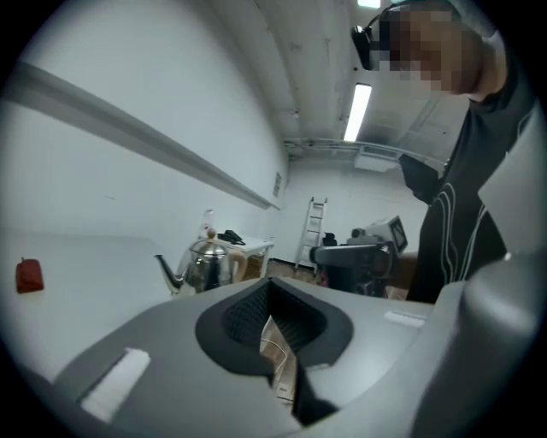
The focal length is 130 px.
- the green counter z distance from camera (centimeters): not in this picture
